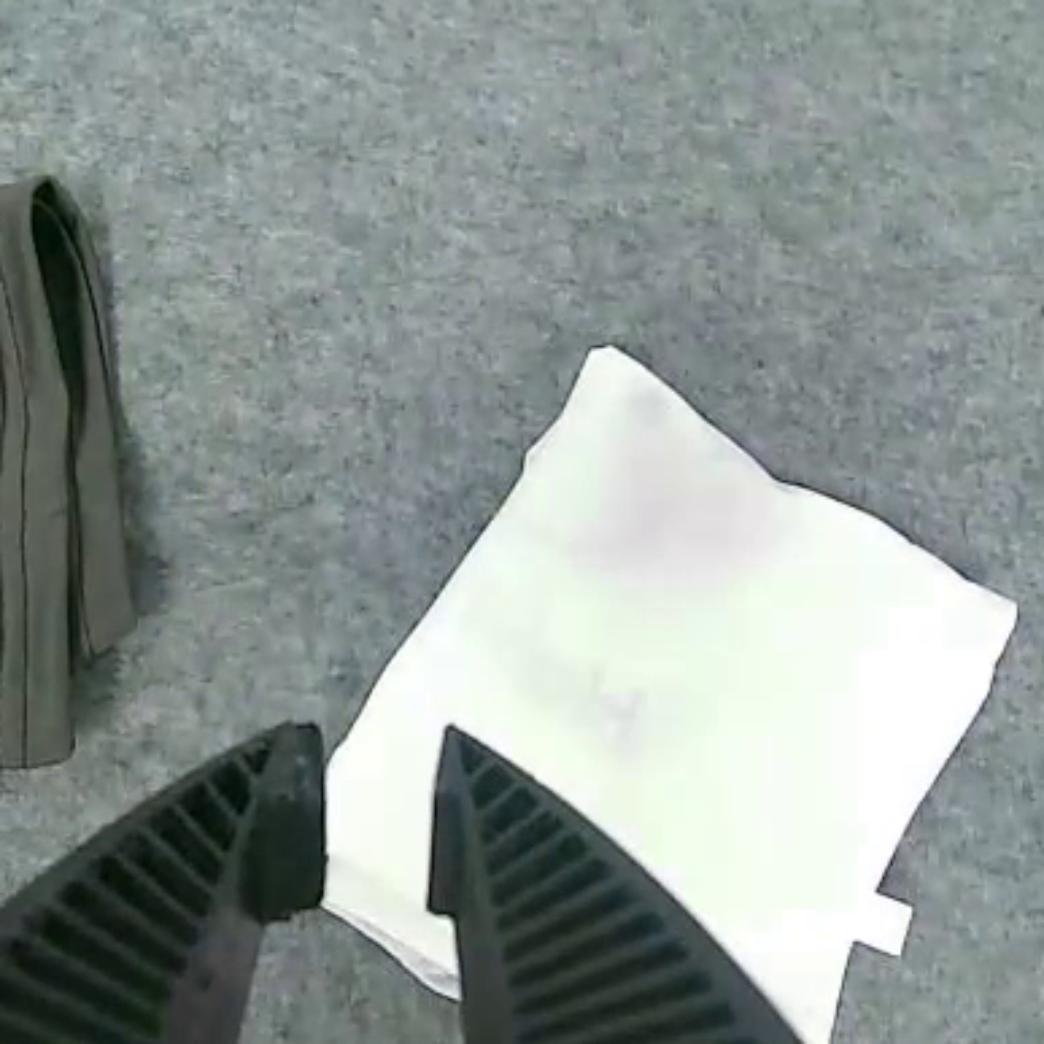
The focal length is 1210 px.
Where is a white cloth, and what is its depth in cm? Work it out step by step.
Position in the image: (710, 651)
Endpoints: (433, 610), (908, 914)
Span in pixels = √((908 − 433)² + (914 − 610)²) = 564 px
True span ≈ 14.9 cm
Depth = focal length × true span ÷ span in pixels = 1210 × 14.9 ÷ 564 = 32.0 cm
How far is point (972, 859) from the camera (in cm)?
35.5
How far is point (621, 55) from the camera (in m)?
0.39
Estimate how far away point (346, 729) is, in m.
0.33
